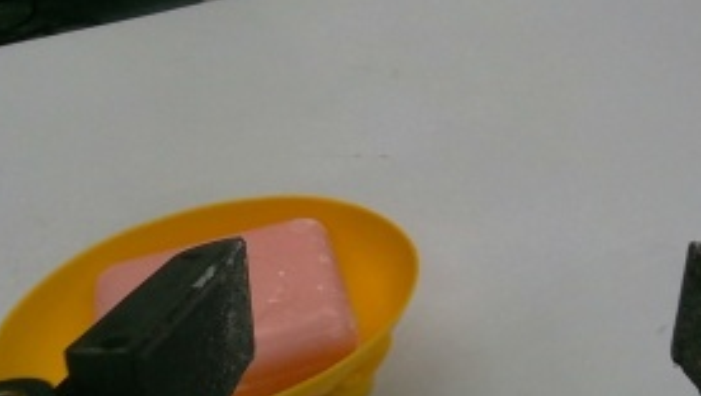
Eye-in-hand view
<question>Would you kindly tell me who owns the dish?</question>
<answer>Sorry, the photo can't show that.</answer>
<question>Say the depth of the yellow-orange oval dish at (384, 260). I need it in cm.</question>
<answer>19.1 cm</answer>
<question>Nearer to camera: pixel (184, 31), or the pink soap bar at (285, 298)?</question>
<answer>The pink soap bar at (285, 298)</answer>
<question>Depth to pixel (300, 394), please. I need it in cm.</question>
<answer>15.4 cm</answer>
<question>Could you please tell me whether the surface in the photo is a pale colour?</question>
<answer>Yes, it is.</answer>
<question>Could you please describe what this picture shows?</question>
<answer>A pink bar that looks like soap sits in a yellow-orange oval dish on a pale surface, with dark gripper fingers in the foreground.</answer>
